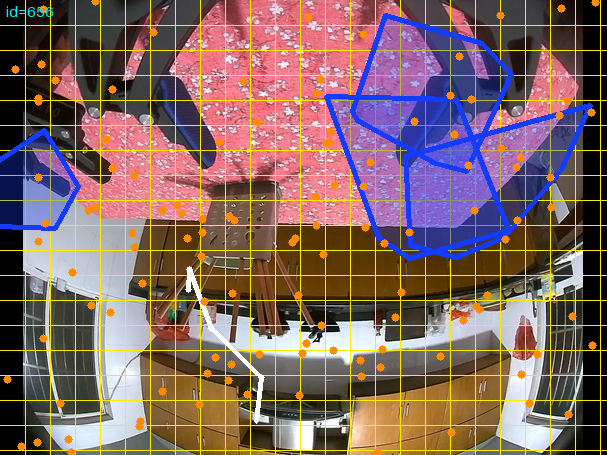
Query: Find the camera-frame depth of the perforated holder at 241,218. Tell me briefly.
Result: 14.2 inches, roughly.
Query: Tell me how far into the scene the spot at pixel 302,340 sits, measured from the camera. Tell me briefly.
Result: About 70.6 inches from the camera.
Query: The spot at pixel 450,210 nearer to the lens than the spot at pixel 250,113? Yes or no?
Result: No.
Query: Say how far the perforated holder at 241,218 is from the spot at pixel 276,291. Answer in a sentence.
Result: I'd say 46.3 inches.
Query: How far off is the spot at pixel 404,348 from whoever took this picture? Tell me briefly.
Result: Roughly 65.0 inches from the viewpoint.
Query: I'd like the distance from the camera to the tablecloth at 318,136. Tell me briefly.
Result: Somewhere near 11.0 inches.
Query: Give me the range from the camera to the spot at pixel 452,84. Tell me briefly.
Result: 1.9 inches or so.
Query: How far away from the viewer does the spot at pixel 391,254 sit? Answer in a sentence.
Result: It's about 57.3 inches away.
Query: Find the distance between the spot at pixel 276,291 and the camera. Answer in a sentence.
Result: The camera is 56.9 inches from the spot at pixel 276,291.
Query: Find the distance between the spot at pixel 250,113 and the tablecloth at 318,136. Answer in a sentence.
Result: I'd say 3.8 inches.
